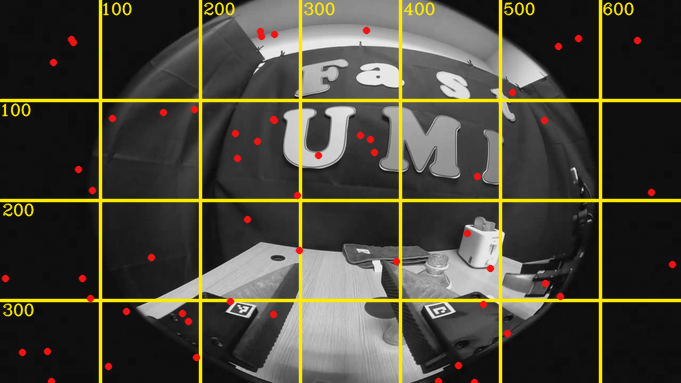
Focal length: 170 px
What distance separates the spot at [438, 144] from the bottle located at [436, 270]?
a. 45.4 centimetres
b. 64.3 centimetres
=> b. 64.3 centimetres
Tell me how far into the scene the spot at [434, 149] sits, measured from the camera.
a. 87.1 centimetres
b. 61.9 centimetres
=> b. 61.9 centimetres
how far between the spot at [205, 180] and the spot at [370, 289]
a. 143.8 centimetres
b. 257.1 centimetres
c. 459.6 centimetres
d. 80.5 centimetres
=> d. 80.5 centimetres
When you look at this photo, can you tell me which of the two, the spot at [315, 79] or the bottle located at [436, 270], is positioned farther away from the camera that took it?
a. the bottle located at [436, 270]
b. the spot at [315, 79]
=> b. the spot at [315, 79]
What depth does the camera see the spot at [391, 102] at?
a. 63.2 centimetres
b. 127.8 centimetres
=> a. 63.2 centimetres
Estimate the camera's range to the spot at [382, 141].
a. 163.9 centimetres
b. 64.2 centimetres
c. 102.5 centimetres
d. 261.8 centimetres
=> b. 64.2 centimetres
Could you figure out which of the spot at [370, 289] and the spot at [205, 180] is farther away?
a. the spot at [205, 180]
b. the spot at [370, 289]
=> a. the spot at [205, 180]
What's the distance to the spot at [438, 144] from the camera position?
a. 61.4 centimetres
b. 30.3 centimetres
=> a. 61.4 centimetres
